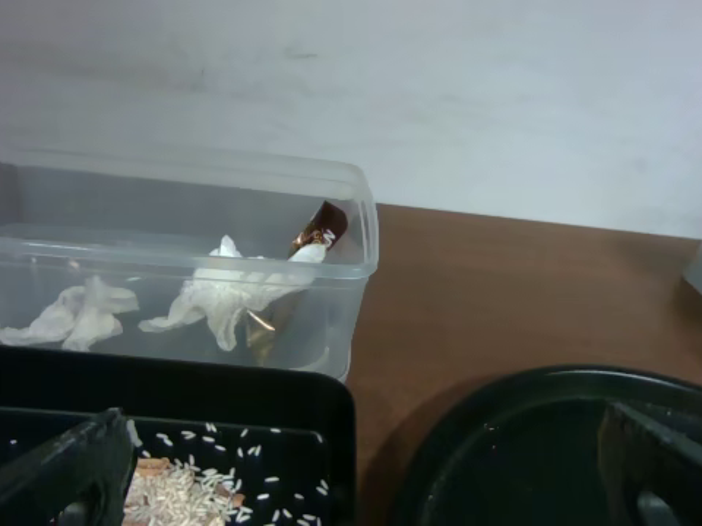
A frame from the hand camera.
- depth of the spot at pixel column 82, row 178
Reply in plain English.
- The depth is 17 inches.
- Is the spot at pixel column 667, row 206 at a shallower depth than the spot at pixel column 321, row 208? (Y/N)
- N
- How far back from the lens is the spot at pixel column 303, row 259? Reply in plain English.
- Around 15 inches.
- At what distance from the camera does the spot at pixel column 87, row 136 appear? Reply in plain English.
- Looks like 23 inches.
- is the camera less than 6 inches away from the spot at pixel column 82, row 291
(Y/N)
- N
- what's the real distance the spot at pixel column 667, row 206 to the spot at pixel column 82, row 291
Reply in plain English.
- They're about 28 inches apart.
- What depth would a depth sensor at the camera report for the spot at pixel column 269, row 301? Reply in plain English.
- It's about 12 inches away.
